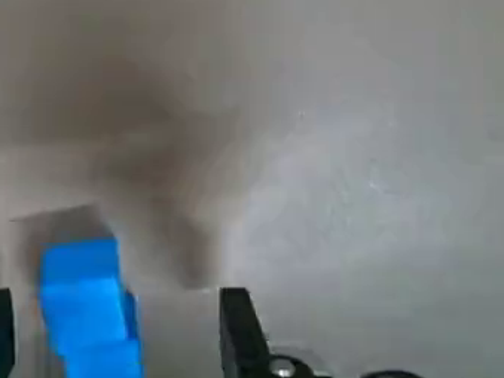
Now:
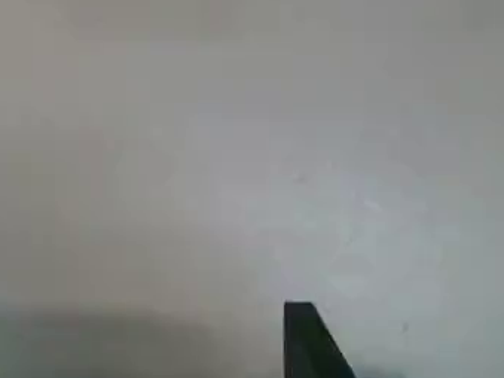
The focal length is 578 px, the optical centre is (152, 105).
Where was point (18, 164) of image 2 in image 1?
out of view
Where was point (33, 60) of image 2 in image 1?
out of view
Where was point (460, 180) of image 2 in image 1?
out of view
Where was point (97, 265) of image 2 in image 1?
out of view
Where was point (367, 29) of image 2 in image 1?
out of view
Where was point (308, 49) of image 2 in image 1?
out of view
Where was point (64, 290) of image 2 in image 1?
out of view
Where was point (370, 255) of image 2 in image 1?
out of view
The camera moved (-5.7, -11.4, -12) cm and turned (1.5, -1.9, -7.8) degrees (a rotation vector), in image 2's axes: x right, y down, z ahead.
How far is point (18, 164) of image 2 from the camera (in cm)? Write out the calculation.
Match in image 1: out of view, so can't triangulate
Depth ≈ 23.8 cm
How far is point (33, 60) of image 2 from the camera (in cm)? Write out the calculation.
Match in image 1: out of view, so can't triangulate
Depth ≈ 22.6 cm
